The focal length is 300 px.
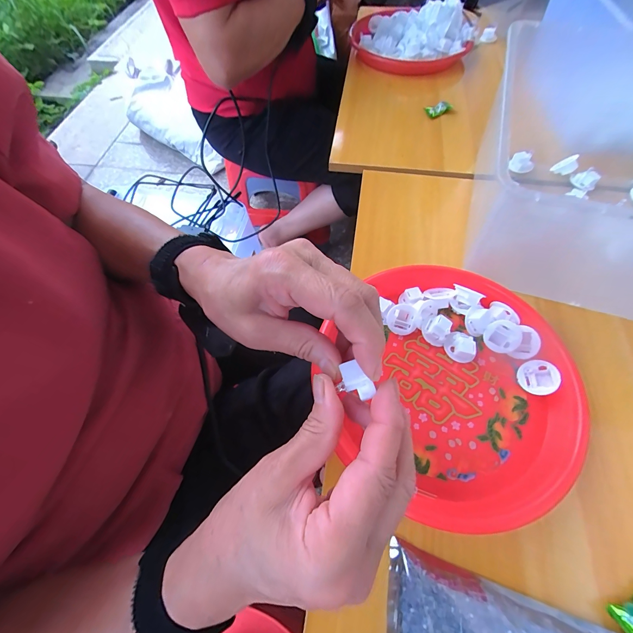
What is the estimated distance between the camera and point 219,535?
0.477 ft

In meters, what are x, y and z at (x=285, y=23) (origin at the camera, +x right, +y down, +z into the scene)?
(-0.045, -0.424, 0.439)

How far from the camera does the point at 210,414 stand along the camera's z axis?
0.318 metres

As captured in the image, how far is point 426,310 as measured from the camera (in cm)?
33.0

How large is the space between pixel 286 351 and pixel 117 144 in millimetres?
1476

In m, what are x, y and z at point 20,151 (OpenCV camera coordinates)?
(-0.201, -0.112, 0.206)

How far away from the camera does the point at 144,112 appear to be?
1.103 meters

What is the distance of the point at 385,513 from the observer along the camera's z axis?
0.134 metres

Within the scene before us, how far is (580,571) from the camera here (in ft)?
0.786

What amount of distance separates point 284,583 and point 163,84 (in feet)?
4.746

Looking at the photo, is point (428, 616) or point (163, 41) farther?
point (163, 41)

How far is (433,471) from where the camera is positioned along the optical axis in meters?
0.266

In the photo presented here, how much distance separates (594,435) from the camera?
0.283 metres

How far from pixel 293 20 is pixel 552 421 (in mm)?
614

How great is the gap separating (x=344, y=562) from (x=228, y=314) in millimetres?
131

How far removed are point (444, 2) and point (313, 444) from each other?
0.752 meters

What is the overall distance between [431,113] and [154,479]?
2.111 ft

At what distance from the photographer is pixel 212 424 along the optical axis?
0.313m

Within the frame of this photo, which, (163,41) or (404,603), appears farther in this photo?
(163,41)

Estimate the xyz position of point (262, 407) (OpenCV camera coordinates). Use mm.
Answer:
(-56, 95, 316)

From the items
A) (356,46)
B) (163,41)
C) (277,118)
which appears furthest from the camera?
(163,41)

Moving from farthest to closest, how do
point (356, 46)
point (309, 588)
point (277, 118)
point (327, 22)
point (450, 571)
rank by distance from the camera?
point (327, 22)
point (277, 118)
point (356, 46)
point (450, 571)
point (309, 588)
